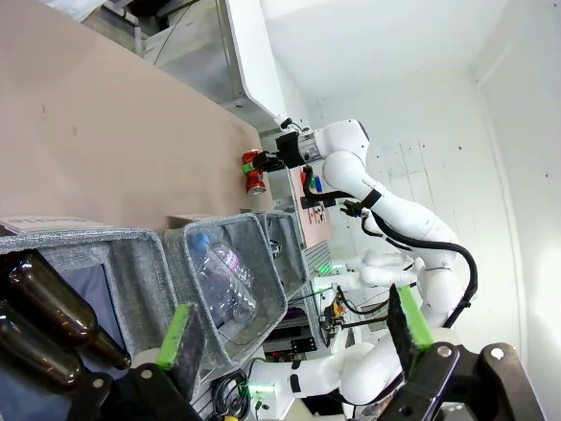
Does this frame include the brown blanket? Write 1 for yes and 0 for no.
0

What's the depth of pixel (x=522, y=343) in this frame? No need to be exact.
3.1 m.

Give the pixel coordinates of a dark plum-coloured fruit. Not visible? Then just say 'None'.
None

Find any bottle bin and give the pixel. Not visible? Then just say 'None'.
(x=30, y=265)

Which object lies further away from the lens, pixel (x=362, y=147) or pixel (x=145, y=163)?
Pixel (x=362, y=147).

